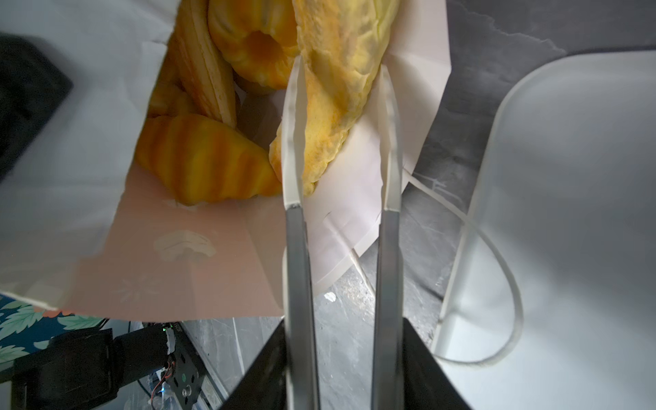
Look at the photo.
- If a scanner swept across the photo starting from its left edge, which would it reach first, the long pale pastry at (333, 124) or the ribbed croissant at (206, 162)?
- the ribbed croissant
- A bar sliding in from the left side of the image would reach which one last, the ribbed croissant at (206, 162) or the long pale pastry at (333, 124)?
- the long pale pastry
